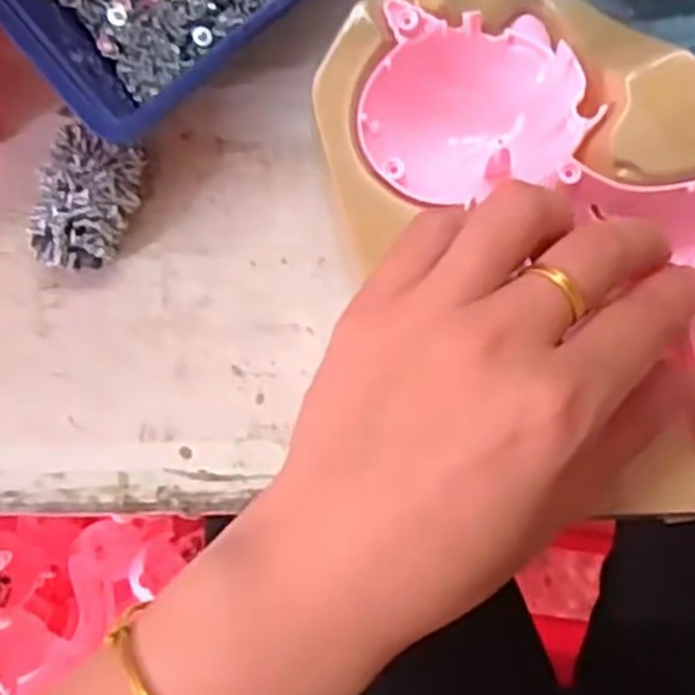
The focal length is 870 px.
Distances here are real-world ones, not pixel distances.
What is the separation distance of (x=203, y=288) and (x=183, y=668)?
14.4 centimetres

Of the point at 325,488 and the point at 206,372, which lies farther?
the point at 206,372

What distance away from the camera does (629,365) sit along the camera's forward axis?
8.61 inches

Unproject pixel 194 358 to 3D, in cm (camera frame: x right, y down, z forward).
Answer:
(-5.6, 0.3, 32.6)

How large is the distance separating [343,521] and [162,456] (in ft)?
0.40

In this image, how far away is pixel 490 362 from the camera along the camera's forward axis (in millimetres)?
213

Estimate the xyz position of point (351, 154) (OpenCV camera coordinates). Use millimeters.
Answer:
(1, -61, 269)

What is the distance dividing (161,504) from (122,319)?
69 millimetres

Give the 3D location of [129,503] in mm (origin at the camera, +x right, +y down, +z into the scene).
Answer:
(-78, 54, 323)

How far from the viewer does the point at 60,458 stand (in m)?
0.33

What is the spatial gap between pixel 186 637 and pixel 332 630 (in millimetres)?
37

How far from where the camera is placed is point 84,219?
31.0cm

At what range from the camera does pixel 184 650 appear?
22.5cm

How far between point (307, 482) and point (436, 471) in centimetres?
3.5

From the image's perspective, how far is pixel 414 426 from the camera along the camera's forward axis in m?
0.22

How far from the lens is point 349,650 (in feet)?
0.73

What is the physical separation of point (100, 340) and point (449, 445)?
165 mm

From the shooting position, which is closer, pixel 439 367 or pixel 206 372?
pixel 439 367

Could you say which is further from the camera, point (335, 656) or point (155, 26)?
point (155, 26)

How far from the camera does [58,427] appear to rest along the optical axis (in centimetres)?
32.9

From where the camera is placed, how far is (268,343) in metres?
0.33
